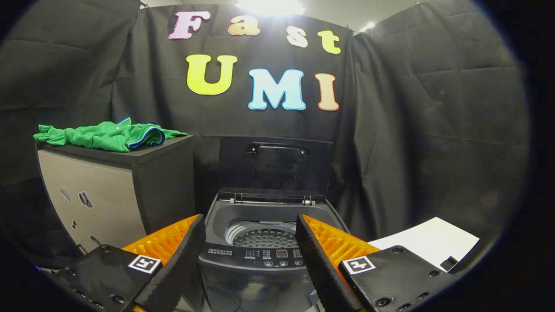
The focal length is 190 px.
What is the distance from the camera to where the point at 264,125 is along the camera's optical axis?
110.6 centimetres

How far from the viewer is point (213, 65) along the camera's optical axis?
1.006m

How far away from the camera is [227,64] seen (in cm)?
102.9

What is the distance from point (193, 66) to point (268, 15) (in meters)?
0.730

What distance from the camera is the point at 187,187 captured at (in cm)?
48.6

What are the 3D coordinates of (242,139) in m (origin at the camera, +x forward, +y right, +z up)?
(0.557, -0.103, 0.055)

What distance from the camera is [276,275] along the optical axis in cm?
30.5

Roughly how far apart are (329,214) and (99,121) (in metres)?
1.231

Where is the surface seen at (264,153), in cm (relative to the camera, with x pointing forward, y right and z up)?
(56.7, -4.0, 0.8)

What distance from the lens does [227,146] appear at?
0.554 meters

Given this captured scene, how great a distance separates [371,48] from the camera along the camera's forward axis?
41.46 inches

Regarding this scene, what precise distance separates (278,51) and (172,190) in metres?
1.159

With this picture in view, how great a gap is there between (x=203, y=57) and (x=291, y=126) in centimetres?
76.5

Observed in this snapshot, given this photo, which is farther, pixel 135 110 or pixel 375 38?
pixel 375 38

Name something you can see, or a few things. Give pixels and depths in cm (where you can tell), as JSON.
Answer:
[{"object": "perforated drum", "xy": [264, 235], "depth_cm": 55.6}, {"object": "white sheet", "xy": [430, 241]}, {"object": "small dark top-loading washing machine", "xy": [257, 260], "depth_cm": 32.9}, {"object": "dark cabinet", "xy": [124, 187], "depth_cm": 22.0}]

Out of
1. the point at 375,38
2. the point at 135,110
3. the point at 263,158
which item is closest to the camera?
the point at 263,158

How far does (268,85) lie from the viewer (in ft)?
3.593

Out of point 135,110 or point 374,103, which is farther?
point 374,103
